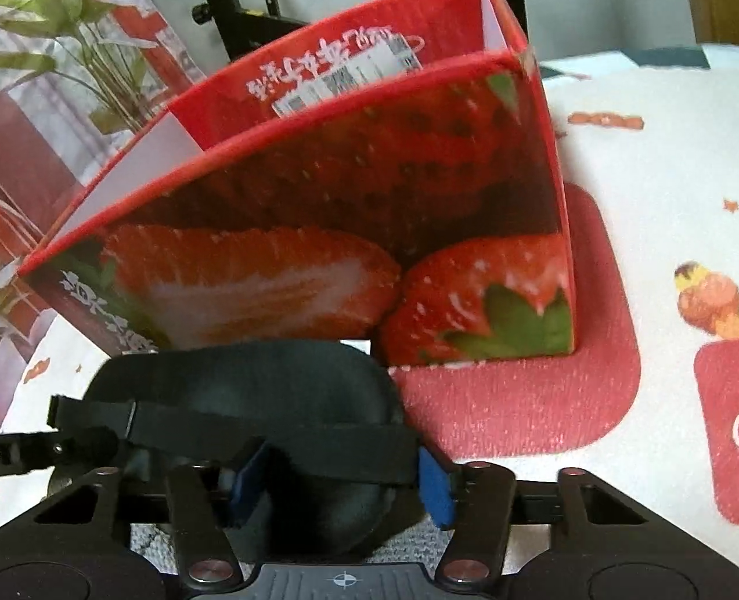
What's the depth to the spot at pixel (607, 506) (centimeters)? ~7.1 cm
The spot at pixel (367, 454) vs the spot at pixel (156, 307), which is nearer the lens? The spot at pixel (367, 454)
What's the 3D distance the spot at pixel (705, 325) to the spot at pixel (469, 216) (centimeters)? ~12.3 cm
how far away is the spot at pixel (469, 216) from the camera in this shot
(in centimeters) ~12.7 cm
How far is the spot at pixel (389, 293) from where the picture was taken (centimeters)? ~16.1 cm
